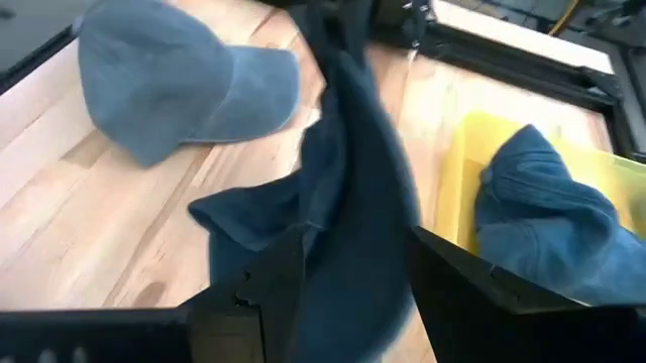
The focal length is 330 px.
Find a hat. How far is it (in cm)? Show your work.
Pixel: (180, 89)
Endpoints: (82, 82), (298, 82)
Size in the image = 298 - 82 = 216 px
Actual size ≈ 21.5 cm
Depth = focal length × actual size / size in the image = 330 × 21.5 / 216 = 32.8 cm
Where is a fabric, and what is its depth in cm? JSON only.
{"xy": [550, 233], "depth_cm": 29.1}
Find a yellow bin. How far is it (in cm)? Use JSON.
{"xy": [600, 169], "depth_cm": 37.4}
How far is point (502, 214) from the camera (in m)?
0.321
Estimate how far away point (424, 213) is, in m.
0.356
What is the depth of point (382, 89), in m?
0.468
